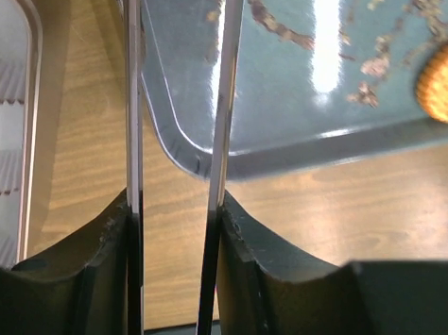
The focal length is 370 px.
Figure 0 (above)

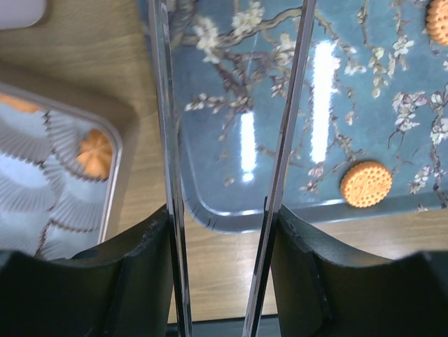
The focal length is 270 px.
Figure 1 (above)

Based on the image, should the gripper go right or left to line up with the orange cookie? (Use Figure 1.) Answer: Right
